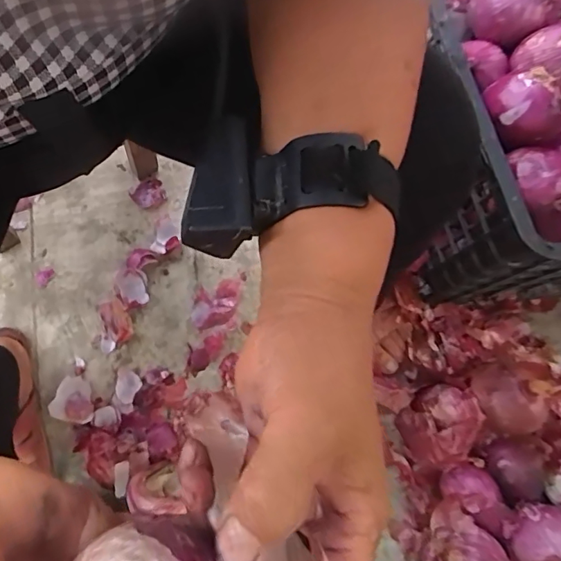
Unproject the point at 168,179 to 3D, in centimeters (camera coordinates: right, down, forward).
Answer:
(-19.6, -16.9, 76.8)

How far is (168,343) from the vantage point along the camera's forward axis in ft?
2.312

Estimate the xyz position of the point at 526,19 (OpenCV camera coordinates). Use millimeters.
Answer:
(265, -299, 594)

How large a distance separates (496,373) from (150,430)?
466 millimetres

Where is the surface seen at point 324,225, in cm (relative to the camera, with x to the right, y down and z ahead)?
(1.5, -2.5, 22.0)

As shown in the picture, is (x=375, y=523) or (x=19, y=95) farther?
(x=19, y=95)

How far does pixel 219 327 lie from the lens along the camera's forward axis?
722 millimetres

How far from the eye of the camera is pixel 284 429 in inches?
6.88

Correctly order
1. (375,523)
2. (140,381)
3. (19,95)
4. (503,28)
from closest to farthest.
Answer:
1. (375,523)
2. (19,95)
3. (503,28)
4. (140,381)

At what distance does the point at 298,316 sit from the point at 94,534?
0.128 metres

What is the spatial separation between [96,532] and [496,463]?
0.602m

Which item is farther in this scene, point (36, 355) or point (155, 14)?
point (36, 355)

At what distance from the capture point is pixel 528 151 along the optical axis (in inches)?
22.05

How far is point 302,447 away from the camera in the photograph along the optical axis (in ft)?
0.558

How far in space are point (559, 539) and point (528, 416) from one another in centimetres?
13.3

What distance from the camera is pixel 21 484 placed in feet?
0.621

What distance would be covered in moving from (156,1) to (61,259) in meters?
0.560

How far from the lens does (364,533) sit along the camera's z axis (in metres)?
0.197

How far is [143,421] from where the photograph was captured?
2.180ft

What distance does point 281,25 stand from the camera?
10.41 inches

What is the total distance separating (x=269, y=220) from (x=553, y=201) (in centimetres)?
42.3

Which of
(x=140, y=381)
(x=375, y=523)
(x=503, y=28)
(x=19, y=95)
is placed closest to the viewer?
(x=375, y=523)

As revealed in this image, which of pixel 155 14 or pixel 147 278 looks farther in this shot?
pixel 147 278
